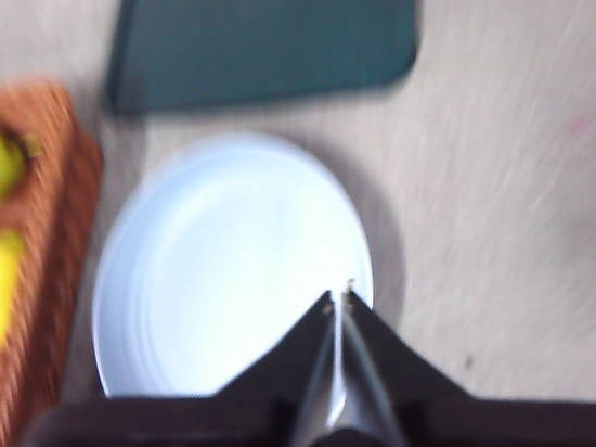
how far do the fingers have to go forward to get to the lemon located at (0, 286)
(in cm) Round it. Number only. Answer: 20
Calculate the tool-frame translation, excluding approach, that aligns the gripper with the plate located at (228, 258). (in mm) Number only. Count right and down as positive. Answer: (-74, 75)
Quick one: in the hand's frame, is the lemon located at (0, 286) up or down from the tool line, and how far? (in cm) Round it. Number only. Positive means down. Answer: 11
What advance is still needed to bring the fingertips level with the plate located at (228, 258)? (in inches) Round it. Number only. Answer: 7
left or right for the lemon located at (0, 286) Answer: left
